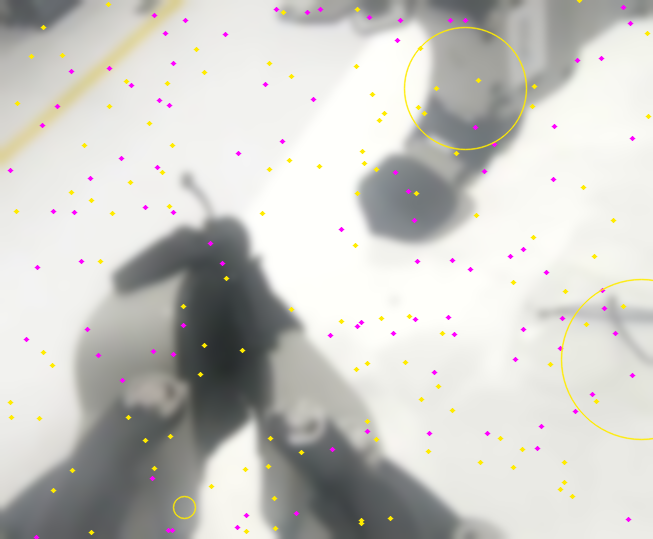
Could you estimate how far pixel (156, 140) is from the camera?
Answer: about 180.8 centimetres
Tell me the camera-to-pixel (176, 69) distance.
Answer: about 208.2 centimetres
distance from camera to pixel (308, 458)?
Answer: about 8.4 centimetres
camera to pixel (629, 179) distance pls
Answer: about 50.1 centimetres
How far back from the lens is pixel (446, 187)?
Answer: about 26.1 centimetres
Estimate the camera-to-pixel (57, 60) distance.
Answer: about 231.4 centimetres
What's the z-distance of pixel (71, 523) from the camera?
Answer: about 6.6 centimetres
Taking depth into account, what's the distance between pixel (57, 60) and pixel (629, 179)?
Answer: about 256.6 centimetres
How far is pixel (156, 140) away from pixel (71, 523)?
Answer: about 190.9 centimetres
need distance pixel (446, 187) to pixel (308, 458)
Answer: about 19.9 centimetres
